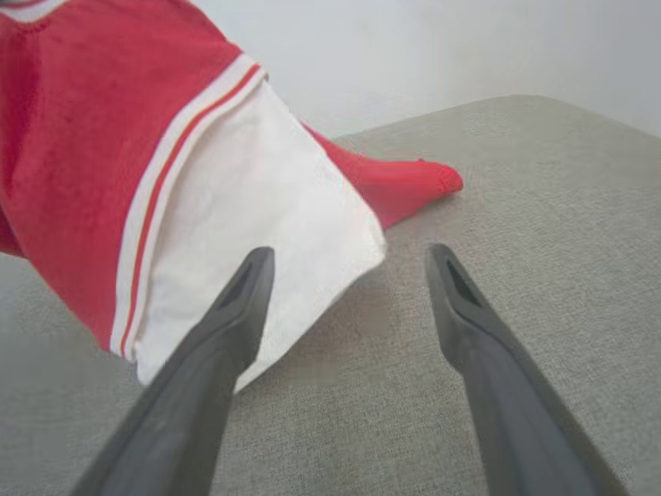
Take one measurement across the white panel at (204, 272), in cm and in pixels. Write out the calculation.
Actual size ≈ 14.5 cm
Opposite edges: (129, 335), (333, 165)
Size in pixels = √((333 - 129)² + (335 - 165)²) = 266 px
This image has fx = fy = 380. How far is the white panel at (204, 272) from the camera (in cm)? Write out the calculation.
Distance = focal length · actual size / size in pixels = 380 · 14.5 / 266 = 20.7 cm
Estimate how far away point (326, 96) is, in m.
0.636
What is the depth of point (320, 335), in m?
0.218
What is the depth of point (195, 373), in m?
0.071
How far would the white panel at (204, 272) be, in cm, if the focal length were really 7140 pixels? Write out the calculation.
Distance = focal length · actual size / size in pixels = 7140 · 14.5 / 266 = 389.2 cm
